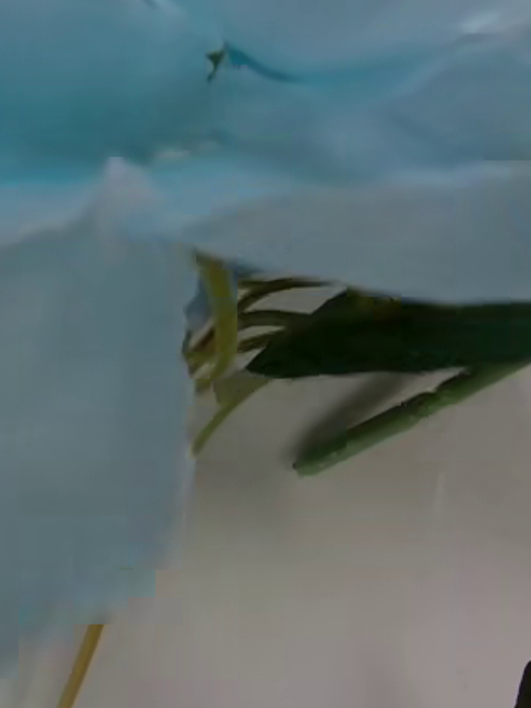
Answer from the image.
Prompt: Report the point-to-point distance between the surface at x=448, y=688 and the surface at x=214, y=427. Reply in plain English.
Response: The real-world distance between the surface at x=448, y=688 and the surface at x=214, y=427 is approximately 0.081 meters.

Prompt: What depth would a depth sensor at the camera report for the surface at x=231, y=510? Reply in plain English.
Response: In camera coordinates, the surface at x=231, y=510 has a depth of 0.146 meters.

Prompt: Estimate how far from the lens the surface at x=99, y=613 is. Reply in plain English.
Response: The distance between the camera and the surface at x=99, y=613 comes out to 0.149 meters.

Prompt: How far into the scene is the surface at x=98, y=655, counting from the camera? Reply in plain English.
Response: The distance between the lens and the surface at x=98, y=655 is 0.151 meters.

